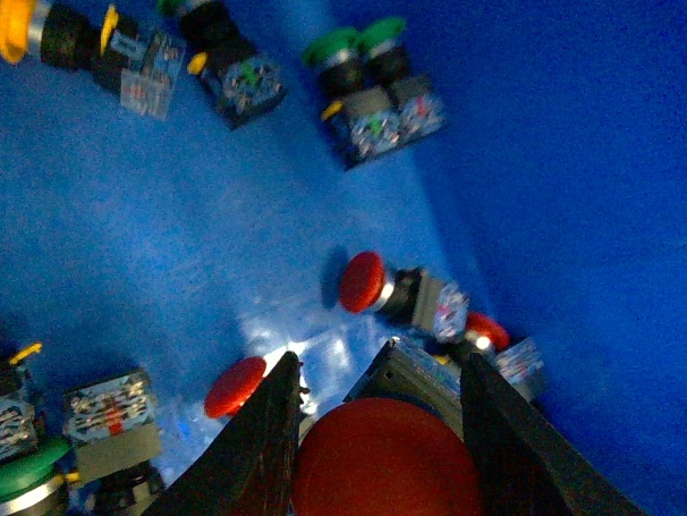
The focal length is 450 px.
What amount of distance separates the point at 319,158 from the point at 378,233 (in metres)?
0.060

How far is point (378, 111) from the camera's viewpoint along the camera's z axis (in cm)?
27.2

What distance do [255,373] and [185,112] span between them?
148mm

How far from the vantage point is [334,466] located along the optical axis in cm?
7.8

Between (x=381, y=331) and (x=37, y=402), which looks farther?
(x=381, y=331)

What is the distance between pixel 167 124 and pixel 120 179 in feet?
0.133

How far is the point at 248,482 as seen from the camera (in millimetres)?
64

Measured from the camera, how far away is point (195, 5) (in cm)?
23.6

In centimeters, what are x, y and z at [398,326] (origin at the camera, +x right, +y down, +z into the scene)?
(3.4, 4.2, 27.8)

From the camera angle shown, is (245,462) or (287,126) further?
(287,126)

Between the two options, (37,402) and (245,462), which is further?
(37,402)

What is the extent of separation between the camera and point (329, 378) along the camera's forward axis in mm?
260

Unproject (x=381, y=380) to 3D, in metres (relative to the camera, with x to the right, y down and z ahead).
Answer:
(0.010, 0.031, 0.115)

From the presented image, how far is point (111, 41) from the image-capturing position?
0.686ft

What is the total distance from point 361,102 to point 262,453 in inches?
9.25

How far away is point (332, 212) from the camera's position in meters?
0.282

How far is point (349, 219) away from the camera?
0.287 meters
